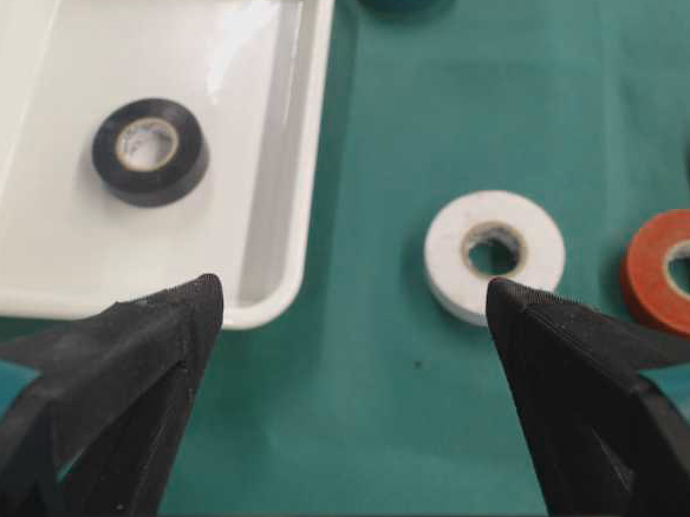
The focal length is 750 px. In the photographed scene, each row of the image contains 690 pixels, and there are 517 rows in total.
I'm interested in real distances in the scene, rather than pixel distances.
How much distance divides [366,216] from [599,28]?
209mm

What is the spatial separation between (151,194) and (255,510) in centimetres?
19.1

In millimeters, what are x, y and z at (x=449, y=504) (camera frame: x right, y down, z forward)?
(54, 128, 388)

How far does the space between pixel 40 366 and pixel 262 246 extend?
0.349 m

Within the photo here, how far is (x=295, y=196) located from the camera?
415 mm

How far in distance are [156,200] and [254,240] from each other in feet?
0.211

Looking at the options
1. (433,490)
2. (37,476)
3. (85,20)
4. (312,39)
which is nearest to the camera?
(37,476)

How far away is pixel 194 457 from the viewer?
403 millimetres

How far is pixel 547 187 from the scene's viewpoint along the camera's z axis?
0.458 metres

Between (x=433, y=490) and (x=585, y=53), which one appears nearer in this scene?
(x=433, y=490)

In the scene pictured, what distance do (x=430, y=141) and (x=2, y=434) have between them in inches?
16.11

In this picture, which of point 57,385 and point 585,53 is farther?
point 585,53

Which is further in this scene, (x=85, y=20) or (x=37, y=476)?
(x=85, y=20)

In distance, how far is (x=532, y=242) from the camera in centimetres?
42.4

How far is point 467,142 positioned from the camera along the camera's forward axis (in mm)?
474

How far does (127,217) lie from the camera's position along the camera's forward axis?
1.515 ft

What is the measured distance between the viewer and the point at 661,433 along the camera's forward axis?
89 millimetres

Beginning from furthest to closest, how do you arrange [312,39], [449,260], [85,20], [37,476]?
[85,20] → [312,39] → [449,260] → [37,476]

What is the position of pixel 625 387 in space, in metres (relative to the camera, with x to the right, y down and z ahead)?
(0.037, 0.017, 0.098)

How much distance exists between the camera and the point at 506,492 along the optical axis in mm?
389

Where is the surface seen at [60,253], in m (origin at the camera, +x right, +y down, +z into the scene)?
(-0.172, -0.003, 0.454)

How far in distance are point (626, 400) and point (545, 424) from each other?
0.038 metres

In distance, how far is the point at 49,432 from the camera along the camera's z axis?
9.1cm
